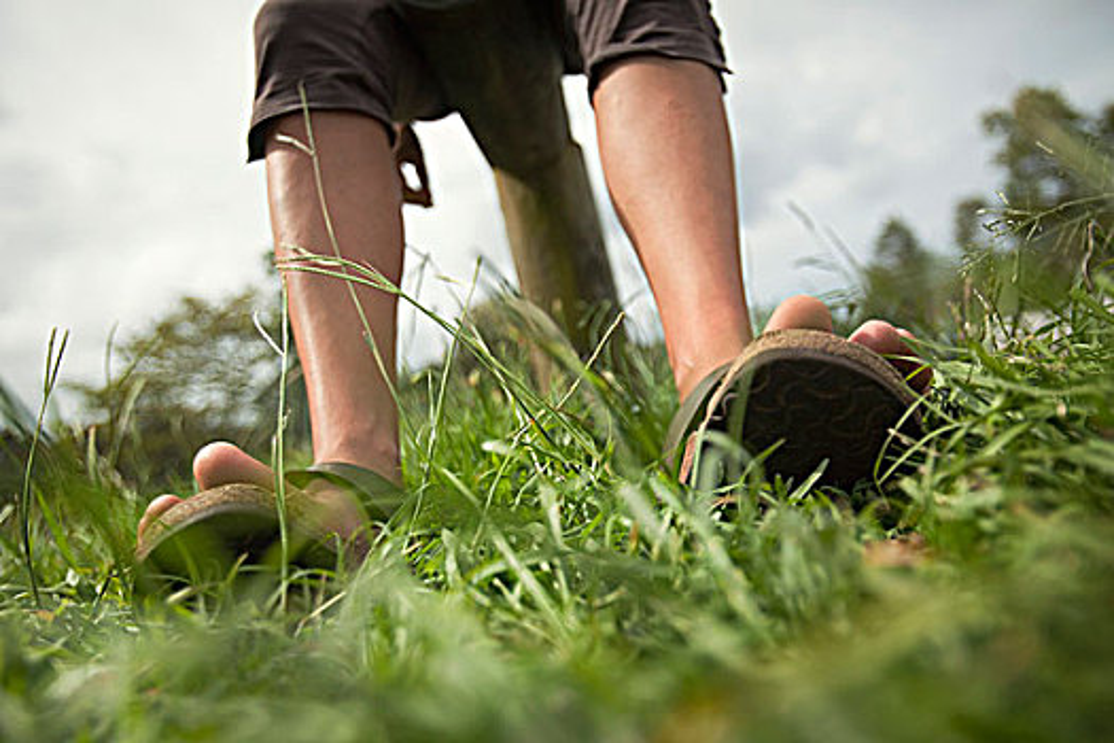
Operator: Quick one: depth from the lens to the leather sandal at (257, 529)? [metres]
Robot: About 0.586 m
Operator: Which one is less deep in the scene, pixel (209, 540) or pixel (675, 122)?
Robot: Pixel (209, 540)
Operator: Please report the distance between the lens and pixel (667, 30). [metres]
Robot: About 0.749 m
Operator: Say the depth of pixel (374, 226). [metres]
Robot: About 0.779 m
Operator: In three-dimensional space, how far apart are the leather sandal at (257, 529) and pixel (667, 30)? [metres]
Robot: About 0.464 m
